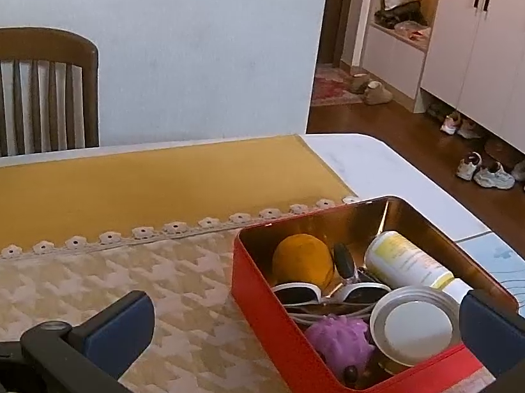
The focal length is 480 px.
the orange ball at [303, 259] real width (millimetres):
49
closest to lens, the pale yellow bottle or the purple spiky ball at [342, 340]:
purple spiky ball
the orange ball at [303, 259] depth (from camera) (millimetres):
387
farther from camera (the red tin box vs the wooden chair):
wooden chair
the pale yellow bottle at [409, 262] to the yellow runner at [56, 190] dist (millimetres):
389
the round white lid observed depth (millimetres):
348
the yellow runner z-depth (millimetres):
493
